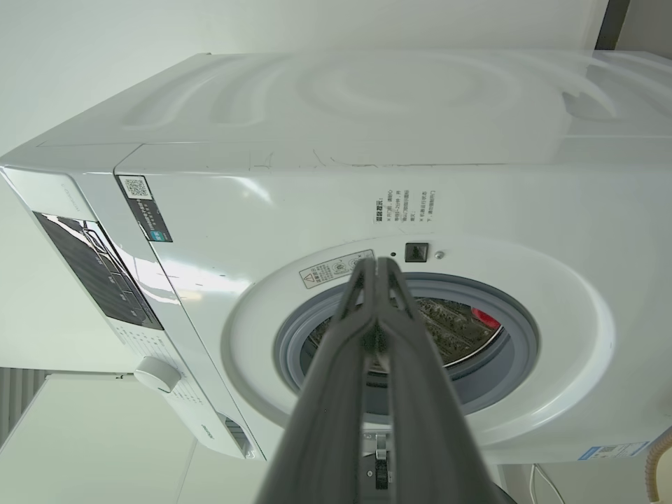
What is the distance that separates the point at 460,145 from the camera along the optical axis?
10.98 inches

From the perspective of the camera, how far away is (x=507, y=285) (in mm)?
349

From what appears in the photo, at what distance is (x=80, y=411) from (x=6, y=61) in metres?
1.208

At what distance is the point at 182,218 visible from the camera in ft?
1.001

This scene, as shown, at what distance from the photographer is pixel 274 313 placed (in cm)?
40.2

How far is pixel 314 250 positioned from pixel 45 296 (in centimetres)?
137.6

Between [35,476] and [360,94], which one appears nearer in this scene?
[360,94]

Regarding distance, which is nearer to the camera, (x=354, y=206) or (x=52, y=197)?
(x=354, y=206)

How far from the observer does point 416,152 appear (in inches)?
10.73

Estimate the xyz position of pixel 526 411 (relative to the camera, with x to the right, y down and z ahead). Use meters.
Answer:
(0.299, 0.252, 0.517)

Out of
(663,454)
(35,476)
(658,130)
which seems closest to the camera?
(658,130)

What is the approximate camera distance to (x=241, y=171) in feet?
0.893

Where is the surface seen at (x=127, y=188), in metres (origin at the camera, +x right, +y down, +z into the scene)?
(-0.167, -0.051, 0.293)

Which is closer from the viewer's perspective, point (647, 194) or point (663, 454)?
point (647, 194)

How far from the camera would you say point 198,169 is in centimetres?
27.7

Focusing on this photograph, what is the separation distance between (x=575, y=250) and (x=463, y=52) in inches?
20.27

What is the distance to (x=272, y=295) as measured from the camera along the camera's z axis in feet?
1.256

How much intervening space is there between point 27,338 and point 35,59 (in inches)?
44.40

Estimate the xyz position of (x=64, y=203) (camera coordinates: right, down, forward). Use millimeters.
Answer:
(-232, -42, 315)

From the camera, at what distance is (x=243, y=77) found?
1.634 feet

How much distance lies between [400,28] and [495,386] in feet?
2.311

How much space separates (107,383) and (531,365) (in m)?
1.618

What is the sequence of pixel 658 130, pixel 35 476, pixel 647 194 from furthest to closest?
pixel 35 476, pixel 658 130, pixel 647 194
